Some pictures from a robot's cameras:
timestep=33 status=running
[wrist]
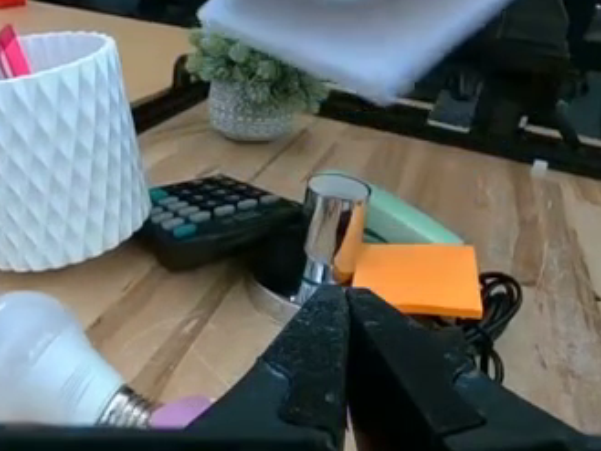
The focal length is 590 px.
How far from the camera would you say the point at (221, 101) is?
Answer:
Maybe 66.6 cm.
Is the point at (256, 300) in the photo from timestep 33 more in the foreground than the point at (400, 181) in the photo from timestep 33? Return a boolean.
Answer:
true
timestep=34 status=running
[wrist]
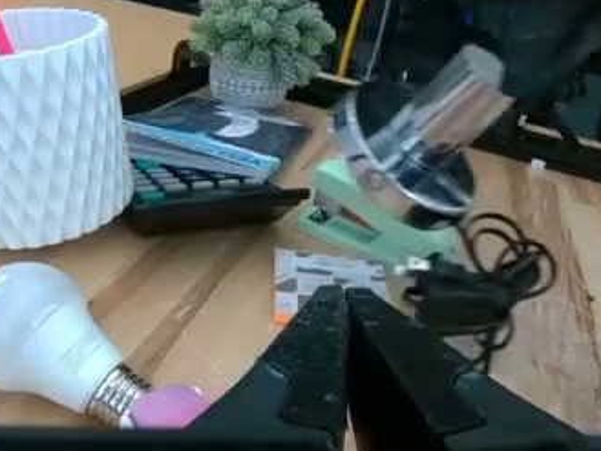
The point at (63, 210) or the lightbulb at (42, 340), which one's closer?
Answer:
The nearer one is the lightbulb at (42, 340).
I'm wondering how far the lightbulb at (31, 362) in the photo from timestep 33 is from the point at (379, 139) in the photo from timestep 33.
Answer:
About 52.0 cm apart.
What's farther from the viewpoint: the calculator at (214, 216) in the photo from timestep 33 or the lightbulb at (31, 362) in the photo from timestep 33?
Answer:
The calculator lies farther out.
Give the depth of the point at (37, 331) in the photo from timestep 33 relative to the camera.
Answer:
25.9 cm.
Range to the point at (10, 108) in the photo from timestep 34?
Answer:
Around 29.8 cm.
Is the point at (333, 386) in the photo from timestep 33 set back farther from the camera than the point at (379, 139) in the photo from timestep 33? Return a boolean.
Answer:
false
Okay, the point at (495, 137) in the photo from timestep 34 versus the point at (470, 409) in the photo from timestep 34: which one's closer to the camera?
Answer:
The point at (470, 409) in the photo from timestep 34 is nearer the lens.
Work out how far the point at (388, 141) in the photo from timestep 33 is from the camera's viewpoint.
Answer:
About 70.0 cm.
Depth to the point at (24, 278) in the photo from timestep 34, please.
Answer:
Roughly 26.5 cm.
